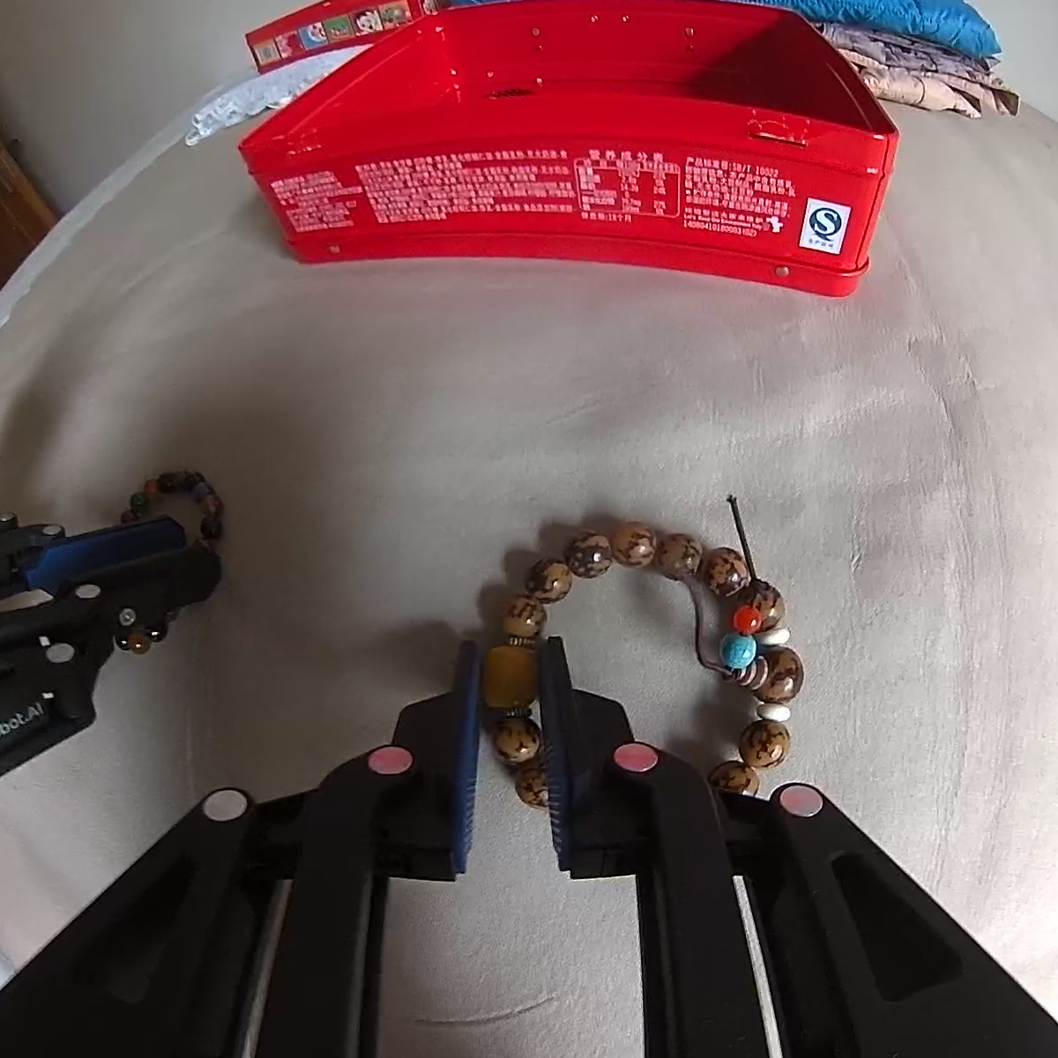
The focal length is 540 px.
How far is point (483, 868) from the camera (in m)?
0.105
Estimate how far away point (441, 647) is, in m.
0.130
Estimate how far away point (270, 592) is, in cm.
14.5
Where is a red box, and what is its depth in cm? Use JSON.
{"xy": [678, 133], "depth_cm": 12.6}
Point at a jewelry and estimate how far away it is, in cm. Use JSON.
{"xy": [756, 658], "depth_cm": 11.0}
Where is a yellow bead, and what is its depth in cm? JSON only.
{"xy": [511, 666], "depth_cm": 11.8}
